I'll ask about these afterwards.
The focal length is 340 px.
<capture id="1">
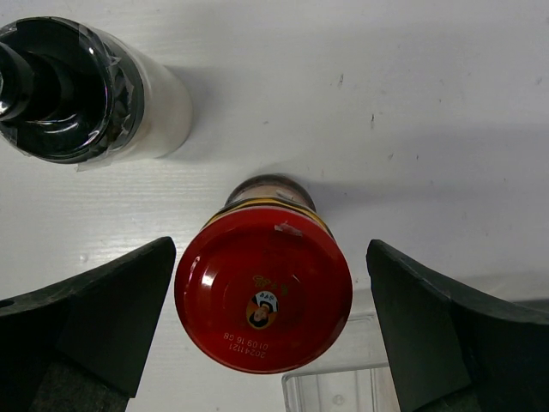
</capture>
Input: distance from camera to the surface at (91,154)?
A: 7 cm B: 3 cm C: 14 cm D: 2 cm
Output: C
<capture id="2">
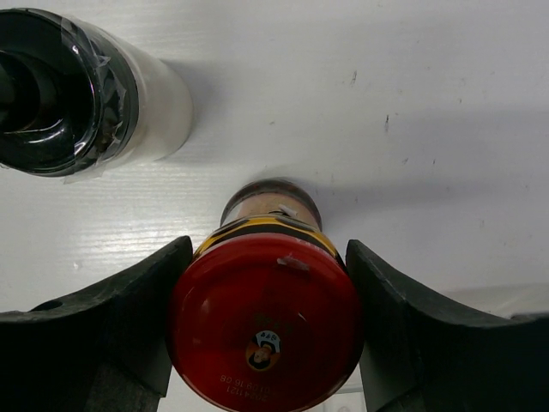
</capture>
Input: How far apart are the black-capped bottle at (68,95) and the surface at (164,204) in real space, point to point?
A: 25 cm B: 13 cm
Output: B
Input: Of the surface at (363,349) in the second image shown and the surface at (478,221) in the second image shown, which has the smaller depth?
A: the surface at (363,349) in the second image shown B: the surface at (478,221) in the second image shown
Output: A
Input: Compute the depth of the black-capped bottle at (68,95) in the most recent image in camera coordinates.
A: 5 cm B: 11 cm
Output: B
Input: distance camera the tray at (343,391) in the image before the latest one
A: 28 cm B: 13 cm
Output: A
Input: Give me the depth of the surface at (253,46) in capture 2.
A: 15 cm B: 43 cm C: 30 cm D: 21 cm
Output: D
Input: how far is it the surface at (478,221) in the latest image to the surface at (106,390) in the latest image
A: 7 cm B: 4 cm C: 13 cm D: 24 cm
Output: D
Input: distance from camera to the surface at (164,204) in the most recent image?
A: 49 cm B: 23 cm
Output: B
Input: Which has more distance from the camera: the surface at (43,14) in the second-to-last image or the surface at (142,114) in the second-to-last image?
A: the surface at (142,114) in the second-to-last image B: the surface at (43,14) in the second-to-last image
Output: B
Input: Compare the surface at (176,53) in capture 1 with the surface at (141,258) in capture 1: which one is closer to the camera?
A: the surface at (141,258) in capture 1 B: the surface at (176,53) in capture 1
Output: A
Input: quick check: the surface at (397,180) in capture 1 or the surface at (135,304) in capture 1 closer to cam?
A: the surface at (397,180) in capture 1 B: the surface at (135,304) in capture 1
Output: B
